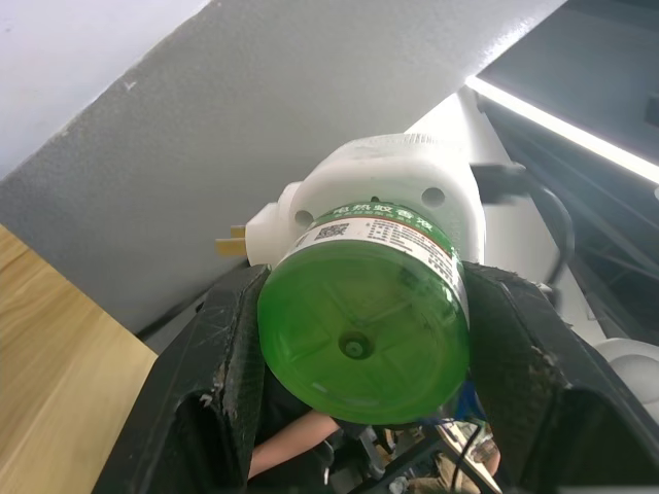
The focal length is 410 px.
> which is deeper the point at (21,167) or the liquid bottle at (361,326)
the point at (21,167)
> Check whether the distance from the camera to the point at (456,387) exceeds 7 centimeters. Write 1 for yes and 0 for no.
1
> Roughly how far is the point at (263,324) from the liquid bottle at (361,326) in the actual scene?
about 2.1 centimeters
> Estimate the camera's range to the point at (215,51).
about 67.1 centimeters
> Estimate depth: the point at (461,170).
about 11.9 centimeters
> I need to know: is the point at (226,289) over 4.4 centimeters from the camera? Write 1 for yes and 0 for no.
1
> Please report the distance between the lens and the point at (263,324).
about 8.5 centimeters
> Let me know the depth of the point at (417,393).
about 8.6 centimeters
